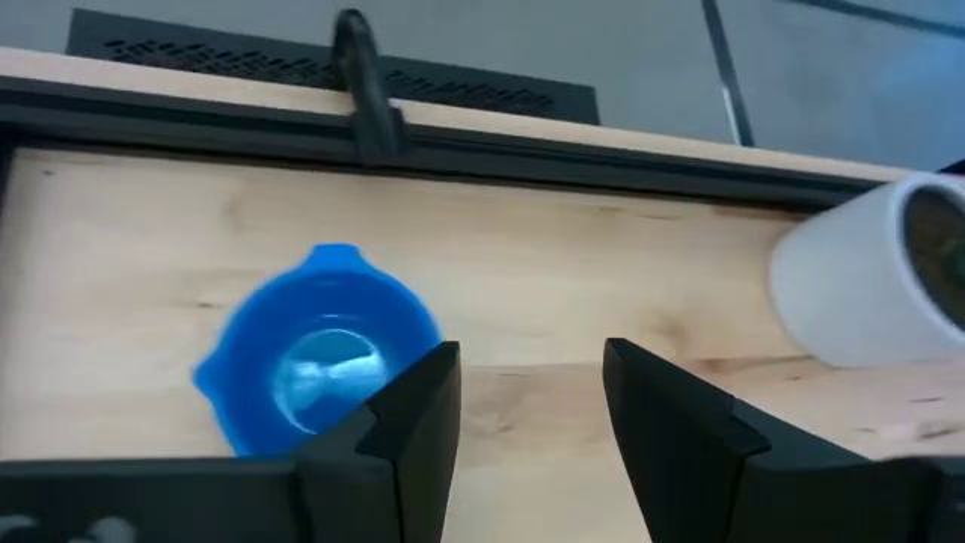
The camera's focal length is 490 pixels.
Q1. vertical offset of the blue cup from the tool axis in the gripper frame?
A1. 3.4 cm down

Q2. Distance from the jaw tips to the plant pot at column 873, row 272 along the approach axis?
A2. Approx. 12.8 cm

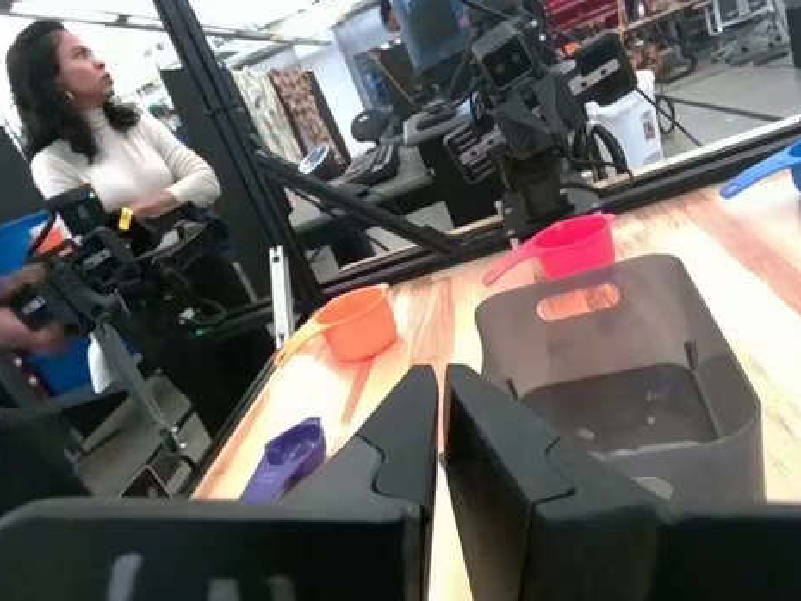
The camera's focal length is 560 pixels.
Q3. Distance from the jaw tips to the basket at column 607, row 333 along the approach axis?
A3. Approx. 25.3 cm

